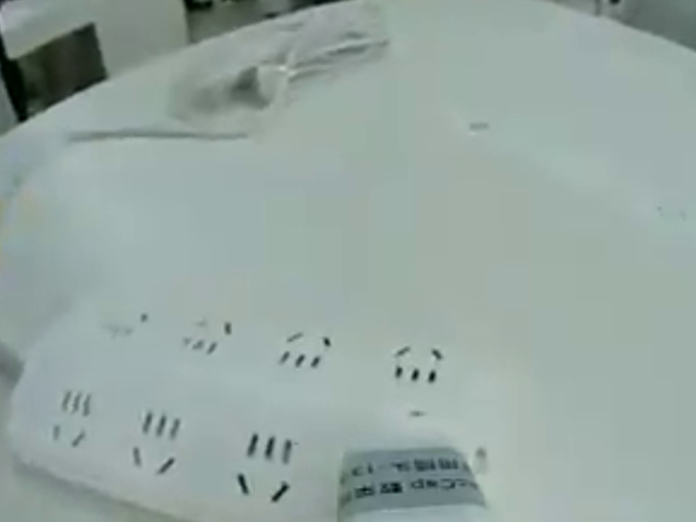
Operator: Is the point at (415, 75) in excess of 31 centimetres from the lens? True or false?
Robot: True.
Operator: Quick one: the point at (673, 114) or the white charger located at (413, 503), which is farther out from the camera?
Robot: The point at (673, 114).
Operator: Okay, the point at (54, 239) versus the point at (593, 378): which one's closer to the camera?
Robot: The point at (593, 378).
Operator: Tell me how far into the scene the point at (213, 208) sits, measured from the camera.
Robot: 33.0 centimetres.
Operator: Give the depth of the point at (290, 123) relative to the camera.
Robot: 41.6 centimetres.
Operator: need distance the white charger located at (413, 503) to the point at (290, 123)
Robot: 36.1 centimetres.
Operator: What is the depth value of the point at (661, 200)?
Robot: 31.0 centimetres.
